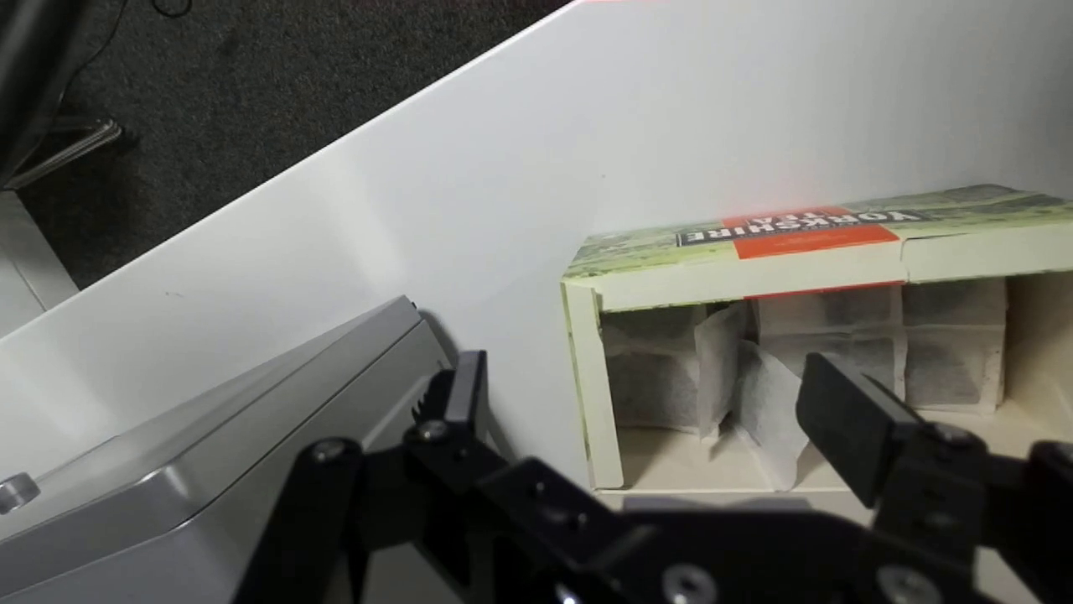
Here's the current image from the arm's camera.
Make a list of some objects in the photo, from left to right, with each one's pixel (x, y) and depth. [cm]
silver metallic appliance: [174, 507]; 23.8 cm
Yorkshire tea box: [690, 343]; 36.4 cm
white tea bag: [717, 337]; 35.9 cm
white tea bag: [767, 391]; 37.9 cm
white tea bag: [870, 308]; 34.4 cm
white tea bag: [951, 368]; 34.9 cm
white tea bag: [975, 302]; 33.1 cm

